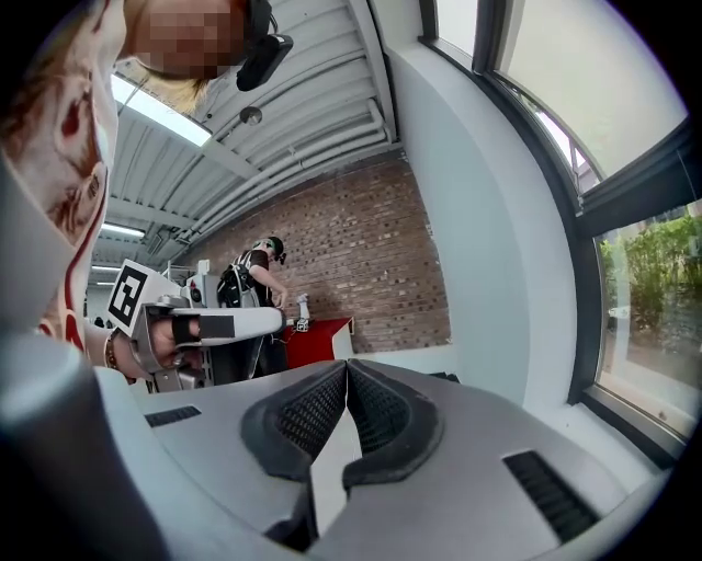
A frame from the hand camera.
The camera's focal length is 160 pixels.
Q: How far do you reckon the brick wall located at (362, 256) is from the person located at (257, 273) in meters? Return JSON.
A: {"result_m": 1.02}
Q: Between the point at (374, 282) and the point at (348, 285), what's the distance in meters? Return JSON.
A: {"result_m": 0.27}
Q: Tell me the distance from the viewpoint to the person located at (257, 273). Give it in meters. Return JSON.
A: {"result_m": 0.94}
Q: Which is further off, the point at (195, 265) or the brick wall located at (362, 256)? Return JSON.
A: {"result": "point at (195, 265)"}
Q: How far off is the point at (329, 271) from whoever took this picture in meters? Return JSON.
A: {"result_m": 1.76}
